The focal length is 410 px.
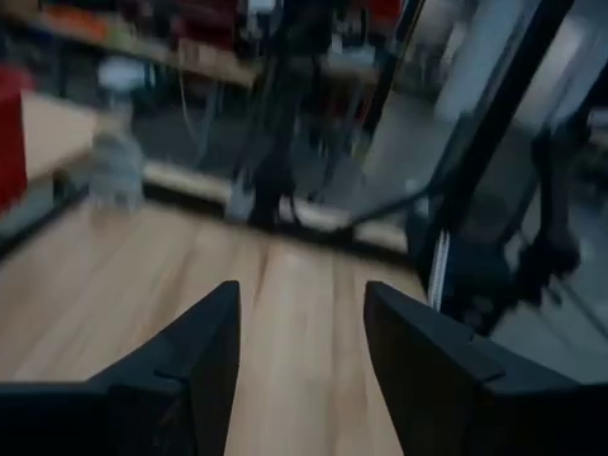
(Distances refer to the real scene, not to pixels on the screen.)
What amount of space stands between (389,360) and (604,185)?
14.703 ft

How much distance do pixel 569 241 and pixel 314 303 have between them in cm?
56.7

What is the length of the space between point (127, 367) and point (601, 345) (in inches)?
114.53

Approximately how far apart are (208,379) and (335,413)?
0.519m

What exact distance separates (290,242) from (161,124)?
117.24 inches

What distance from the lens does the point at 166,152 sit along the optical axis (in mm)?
2985

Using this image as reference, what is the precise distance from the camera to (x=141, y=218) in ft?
2.622

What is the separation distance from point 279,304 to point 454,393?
0.641 metres

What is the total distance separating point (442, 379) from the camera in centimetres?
7.0

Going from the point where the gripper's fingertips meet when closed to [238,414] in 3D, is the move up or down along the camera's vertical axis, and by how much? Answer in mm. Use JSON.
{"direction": "down", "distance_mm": 208}

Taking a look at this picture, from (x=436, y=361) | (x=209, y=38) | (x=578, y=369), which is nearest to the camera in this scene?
(x=436, y=361)

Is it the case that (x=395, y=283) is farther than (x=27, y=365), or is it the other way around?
(x=395, y=283)

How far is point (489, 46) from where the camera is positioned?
4.491 meters

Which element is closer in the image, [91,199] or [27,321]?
[27,321]

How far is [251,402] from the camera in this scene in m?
0.514

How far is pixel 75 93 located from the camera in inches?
127.01

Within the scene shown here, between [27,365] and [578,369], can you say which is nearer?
[27,365]

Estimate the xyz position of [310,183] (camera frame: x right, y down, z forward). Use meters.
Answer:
(0.047, -0.343, 3.155)

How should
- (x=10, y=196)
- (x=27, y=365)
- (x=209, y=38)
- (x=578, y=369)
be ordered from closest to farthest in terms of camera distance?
1. (x=27, y=365)
2. (x=10, y=196)
3. (x=578, y=369)
4. (x=209, y=38)

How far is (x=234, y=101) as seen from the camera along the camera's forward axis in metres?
3.625

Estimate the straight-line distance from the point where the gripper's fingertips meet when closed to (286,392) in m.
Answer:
0.479

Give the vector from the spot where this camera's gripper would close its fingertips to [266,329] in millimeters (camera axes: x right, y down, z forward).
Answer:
(-61, 138, 525)

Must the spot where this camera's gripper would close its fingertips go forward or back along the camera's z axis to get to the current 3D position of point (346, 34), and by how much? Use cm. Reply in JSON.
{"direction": "forward", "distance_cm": 42.8}

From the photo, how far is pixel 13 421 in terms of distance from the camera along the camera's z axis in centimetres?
3.4

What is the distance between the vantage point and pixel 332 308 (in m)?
0.727

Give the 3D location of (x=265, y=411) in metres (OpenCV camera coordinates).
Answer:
(-0.049, 0.230, 0.509)

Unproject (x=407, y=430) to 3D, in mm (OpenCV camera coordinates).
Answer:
(21, 41, 84)
